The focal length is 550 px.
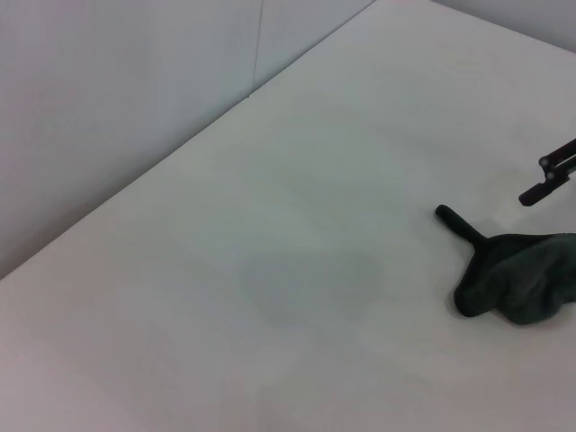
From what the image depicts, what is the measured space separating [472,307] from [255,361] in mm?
163

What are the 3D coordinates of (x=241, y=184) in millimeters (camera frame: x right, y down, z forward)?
(-35, -30, 473)

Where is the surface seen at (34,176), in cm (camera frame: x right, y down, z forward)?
(-16.6, -2.8, 37.1)

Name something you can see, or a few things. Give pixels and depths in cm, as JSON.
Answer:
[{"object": "grey wall", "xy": [109, 108], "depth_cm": 39.9}]

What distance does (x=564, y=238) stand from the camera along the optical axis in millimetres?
410

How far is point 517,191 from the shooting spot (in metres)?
0.515

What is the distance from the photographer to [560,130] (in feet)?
1.950

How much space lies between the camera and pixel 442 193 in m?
0.498

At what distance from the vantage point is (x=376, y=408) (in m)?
0.347

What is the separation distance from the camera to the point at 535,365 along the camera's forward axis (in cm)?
38.5

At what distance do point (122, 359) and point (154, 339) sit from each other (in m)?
0.023

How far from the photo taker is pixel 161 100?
44.8 centimetres

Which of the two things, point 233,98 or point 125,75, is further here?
point 233,98

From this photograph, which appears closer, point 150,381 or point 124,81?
point 150,381

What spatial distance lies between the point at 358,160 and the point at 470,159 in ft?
0.375

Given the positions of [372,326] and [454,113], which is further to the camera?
[454,113]

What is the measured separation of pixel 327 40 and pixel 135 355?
0.465 m

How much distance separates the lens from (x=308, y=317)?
1.269 ft
